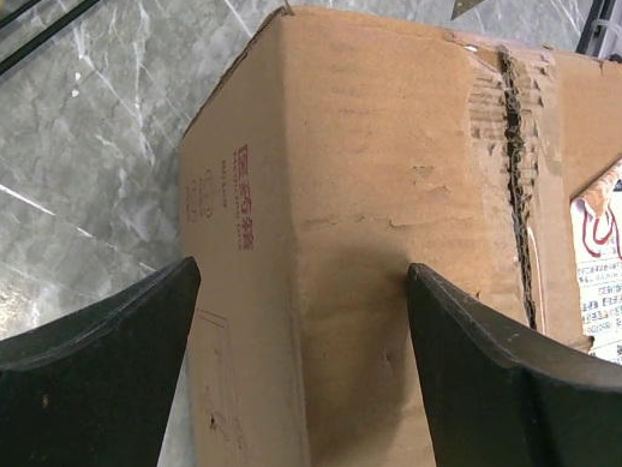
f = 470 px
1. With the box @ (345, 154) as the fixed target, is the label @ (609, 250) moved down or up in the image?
up
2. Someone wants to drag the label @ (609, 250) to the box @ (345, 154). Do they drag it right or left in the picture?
left
